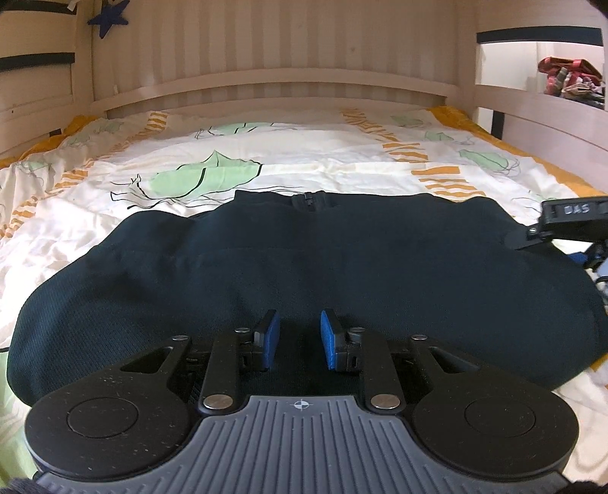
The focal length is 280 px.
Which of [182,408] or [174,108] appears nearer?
[182,408]

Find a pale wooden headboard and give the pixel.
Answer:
[265, 45]

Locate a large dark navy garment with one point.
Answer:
(304, 258)

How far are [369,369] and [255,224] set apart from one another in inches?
6.14

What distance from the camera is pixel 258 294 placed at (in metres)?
0.154

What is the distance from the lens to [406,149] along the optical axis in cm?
57.3

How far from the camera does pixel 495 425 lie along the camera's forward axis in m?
0.043

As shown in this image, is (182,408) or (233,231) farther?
(233,231)

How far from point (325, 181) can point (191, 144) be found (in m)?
0.389

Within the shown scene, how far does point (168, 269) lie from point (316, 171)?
0.337 meters

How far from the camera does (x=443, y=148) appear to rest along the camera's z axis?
23.69 inches

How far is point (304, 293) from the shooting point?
0.154 m

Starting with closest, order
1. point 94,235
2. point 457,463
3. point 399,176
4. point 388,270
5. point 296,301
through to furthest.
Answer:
1. point 457,463
2. point 296,301
3. point 388,270
4. point 94,235
5. point 399,176

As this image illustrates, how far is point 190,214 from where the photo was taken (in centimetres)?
33.1

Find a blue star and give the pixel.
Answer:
[108, 19]

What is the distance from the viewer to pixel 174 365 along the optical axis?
0.073 metres

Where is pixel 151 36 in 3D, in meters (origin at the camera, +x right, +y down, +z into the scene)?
(-0.698, -1.010, 0.879)

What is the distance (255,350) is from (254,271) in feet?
0.242

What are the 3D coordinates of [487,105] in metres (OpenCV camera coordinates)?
(0.786, -0.621, 0.874)

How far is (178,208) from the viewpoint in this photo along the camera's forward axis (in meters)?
0.345
